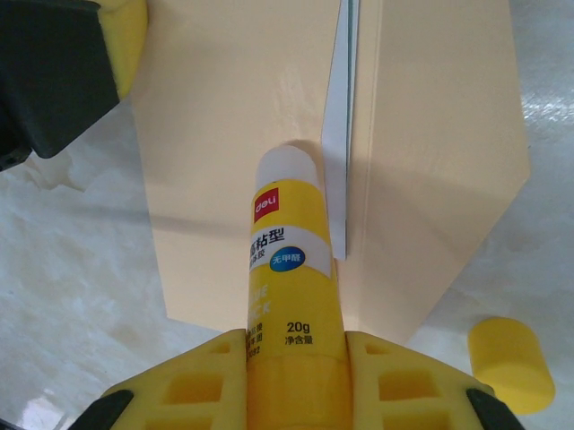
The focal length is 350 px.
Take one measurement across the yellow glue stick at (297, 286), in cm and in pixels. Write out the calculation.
Real size ~ 2.2 cm
Edge pixels: (249, 288), (336, 286)
Apparent size = sqrt((336 - 249)**2 + (288 - 286)**2) = 87 px
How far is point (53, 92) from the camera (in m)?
0.112
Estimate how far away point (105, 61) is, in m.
0.120
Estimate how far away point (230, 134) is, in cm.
15.0
